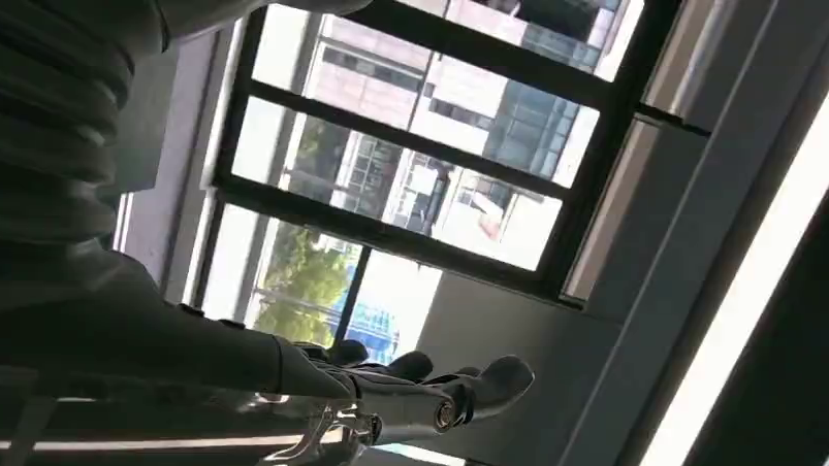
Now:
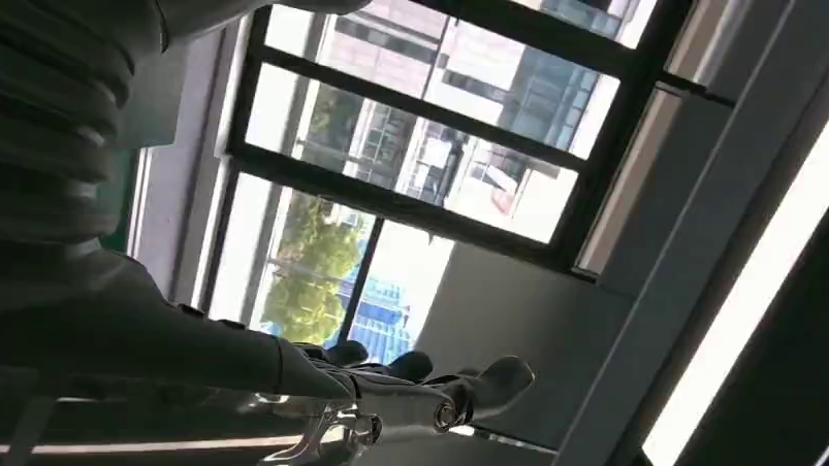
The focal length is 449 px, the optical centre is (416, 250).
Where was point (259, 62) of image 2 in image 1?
[246, 95]
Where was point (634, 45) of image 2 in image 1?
[611, 79]
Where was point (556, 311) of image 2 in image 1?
[545, 338]
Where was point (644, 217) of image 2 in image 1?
[628, 242]
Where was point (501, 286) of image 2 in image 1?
[489, 313]
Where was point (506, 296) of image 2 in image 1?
[494, 323]
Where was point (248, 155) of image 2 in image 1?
[234, 186]
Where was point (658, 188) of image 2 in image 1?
[640, 214]
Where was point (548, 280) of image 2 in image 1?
[536, 308]
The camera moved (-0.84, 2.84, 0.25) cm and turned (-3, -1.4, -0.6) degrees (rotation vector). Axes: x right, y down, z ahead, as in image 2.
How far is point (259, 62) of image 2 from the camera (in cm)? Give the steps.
Match in image 1: (246, 95)
Lens distortion: small
With the camera's turn undone = (246, 95) rotated by (3, 1.4, 0.6) degrees = (257, 68)
Parallax in y = 68 - 62 = 6 px, too small to triangulate
Depth ~ 248.7 cm
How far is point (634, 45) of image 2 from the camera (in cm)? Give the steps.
Match in image 1: (611, 79)
Lens distortion: small
With the camera's turn undone = (611, 79) rotated by (3, 1.4, 0.6) degrees = (631, 52)
Parallax in y = 52 - 45 = 7 px, too small to triangulate
Depth ~ 245.4 cm
